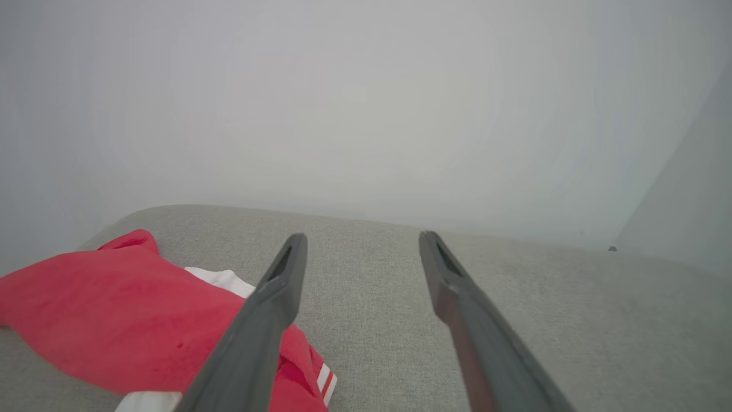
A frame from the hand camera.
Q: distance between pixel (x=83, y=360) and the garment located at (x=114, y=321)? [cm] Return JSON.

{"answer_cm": 3.3}

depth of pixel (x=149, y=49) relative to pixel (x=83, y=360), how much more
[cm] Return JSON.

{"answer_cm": 25.7}

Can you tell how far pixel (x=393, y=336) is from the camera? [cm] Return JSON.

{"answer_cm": 26.8}

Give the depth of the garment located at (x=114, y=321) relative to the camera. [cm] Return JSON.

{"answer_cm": 19.8}

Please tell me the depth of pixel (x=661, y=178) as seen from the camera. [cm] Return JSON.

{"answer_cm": 61.9}

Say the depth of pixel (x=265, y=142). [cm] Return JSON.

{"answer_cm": 53.0}

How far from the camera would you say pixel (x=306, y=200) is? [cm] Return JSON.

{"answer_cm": 58.9}

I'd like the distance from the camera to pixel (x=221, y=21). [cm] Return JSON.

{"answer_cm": 43.4}

